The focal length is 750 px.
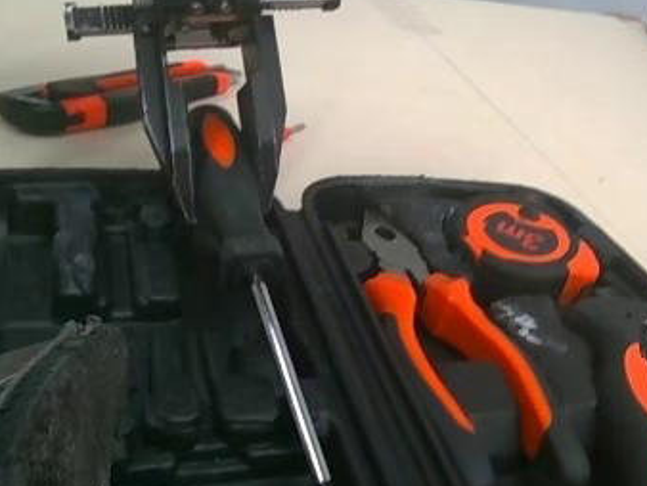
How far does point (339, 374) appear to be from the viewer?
24.4cm

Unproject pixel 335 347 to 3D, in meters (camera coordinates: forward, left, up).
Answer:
(0.252, -0.004, -0.035)

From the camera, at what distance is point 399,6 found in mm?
727

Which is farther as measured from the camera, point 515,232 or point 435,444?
point 515,232

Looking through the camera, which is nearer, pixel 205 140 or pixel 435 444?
pixel 435 444

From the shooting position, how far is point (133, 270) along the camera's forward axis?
28.4 cm

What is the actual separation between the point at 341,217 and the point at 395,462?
0.15 m

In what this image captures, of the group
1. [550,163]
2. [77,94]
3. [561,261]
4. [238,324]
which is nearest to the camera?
[238,324]

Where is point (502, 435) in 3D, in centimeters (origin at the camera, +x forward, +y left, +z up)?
(24.1, -5.8, -6.2)

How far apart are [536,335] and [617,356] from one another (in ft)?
0.10

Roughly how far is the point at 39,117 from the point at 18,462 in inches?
13.99

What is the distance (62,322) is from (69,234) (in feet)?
0.13

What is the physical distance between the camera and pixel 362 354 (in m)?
0.25

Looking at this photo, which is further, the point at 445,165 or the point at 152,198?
the point at 445,165

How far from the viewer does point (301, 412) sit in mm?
228

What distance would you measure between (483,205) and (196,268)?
0.14 meters

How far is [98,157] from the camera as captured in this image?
386 mm

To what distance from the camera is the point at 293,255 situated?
0.944 ft

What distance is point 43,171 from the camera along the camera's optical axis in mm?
311

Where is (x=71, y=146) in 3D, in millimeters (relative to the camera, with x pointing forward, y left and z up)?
(392, 129, 50)

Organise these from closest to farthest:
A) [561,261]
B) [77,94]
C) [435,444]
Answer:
[435,444] < [561,261] < [77,94]

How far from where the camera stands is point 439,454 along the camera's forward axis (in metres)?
0.22

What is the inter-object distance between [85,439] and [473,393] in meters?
0.19
